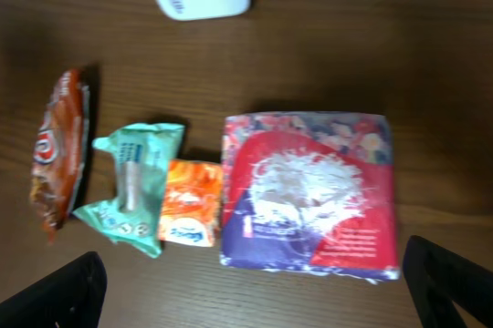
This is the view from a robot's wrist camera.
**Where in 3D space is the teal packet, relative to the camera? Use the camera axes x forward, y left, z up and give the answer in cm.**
(26.6, 9.3, 1.5)

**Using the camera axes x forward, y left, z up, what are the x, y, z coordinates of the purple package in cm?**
(21.3, -4.5, -4.3)

